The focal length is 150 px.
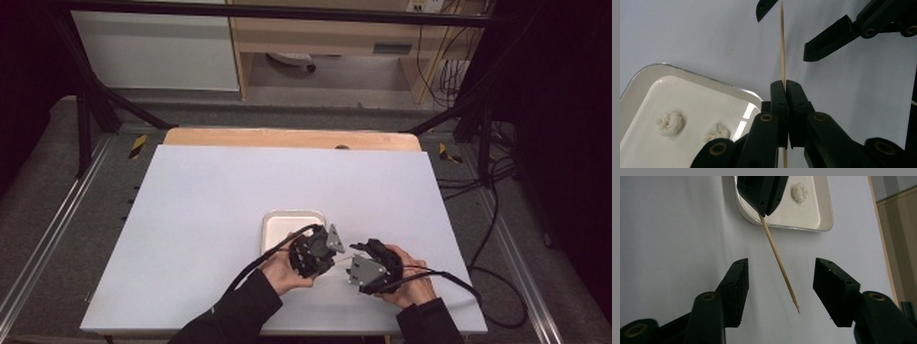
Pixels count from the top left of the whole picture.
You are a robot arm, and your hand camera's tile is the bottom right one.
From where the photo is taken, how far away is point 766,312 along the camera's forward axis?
5.90 inches

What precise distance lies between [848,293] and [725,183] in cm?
14.3

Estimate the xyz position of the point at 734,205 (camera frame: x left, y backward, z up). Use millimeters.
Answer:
(33, -149, 53)

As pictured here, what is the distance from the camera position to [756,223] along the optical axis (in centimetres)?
14.8

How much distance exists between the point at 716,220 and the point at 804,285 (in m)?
0.12

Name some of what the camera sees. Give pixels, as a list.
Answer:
- skewer (779, 261)

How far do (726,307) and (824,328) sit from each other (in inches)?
6.87

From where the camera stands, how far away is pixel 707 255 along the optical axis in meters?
0.13

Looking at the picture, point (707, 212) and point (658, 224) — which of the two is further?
point (707, 212)

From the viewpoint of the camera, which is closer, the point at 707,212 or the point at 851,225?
the point at 707,212

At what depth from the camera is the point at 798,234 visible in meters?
0.20

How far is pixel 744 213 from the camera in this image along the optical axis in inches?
5.49

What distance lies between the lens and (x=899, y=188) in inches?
42.09

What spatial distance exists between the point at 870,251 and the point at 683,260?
350 millimetres

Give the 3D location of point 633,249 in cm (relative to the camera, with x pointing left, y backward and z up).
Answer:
(8.8, -9.9, 0.7)

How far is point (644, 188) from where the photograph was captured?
10.8cm

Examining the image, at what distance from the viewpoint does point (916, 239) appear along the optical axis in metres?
1.04

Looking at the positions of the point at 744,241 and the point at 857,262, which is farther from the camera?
the point at 857,262
